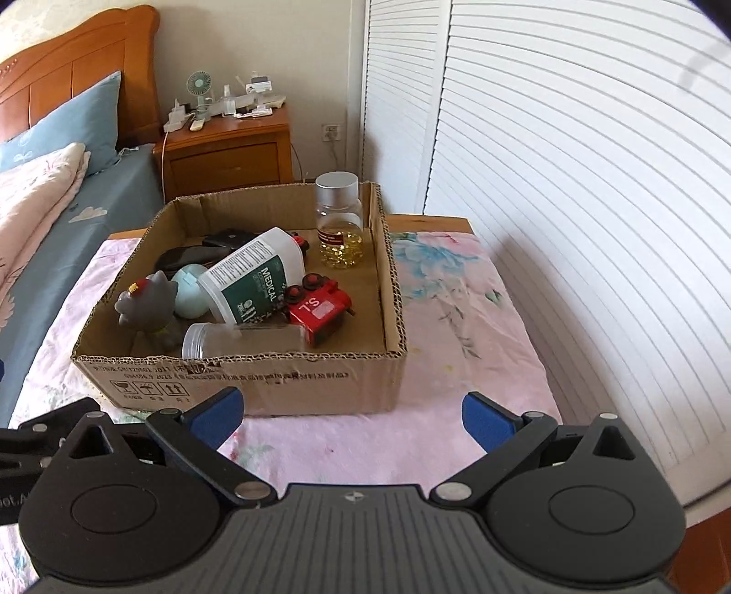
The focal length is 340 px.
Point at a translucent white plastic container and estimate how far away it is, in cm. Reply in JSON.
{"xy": [245, 287], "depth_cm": 25.6}
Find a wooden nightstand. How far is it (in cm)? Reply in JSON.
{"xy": [232, 153], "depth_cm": 101.1}
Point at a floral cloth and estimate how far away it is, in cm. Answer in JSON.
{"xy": [465, 332], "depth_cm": 31.7}
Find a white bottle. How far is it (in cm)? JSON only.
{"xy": [229, 102], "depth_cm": 105.7}
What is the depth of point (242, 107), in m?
1.109
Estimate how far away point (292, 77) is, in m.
1.188
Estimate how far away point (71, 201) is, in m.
0.728
